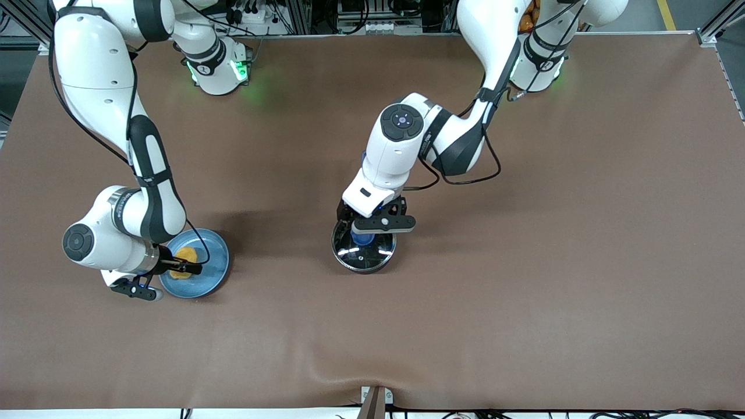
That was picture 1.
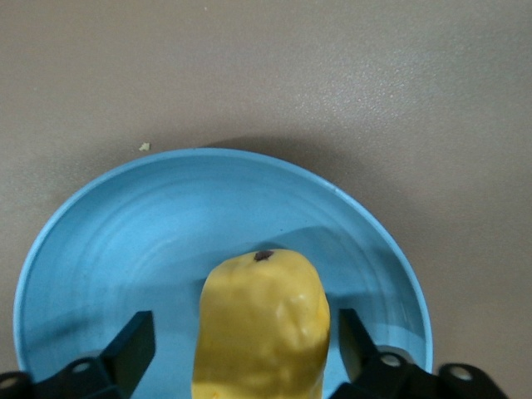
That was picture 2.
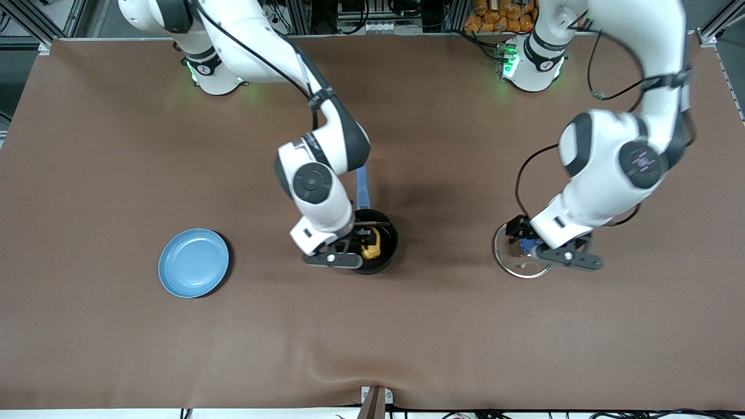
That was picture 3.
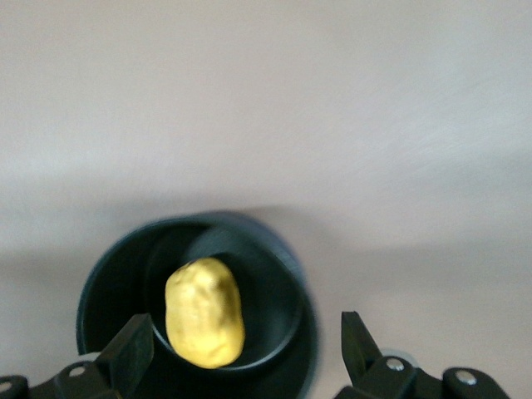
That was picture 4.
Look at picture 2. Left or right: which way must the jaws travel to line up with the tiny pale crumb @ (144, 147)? left
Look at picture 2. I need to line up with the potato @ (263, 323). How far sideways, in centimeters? 0.9 centimetres to the right
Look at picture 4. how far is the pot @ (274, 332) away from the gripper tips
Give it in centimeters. approximately 12.9 centimetres
